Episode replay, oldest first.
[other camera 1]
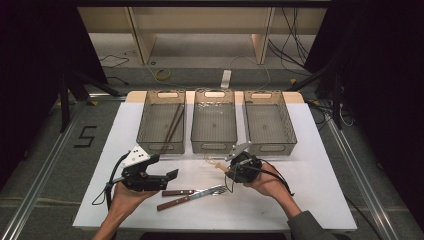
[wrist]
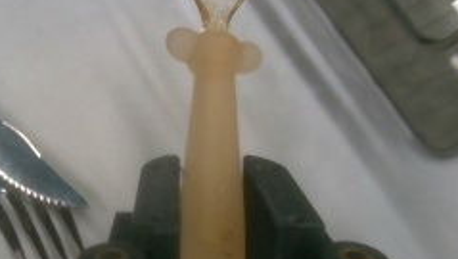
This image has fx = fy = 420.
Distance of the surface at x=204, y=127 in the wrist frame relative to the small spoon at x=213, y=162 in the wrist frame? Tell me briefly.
The distance is about 0.8cm.

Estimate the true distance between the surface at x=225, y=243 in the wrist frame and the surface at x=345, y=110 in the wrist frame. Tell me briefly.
Estimated: 10.6cm.

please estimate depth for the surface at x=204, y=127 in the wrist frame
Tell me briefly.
Estimated at 8.8cm.

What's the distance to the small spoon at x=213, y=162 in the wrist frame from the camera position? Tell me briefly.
Roughly 8.4cm from the viewpoint.

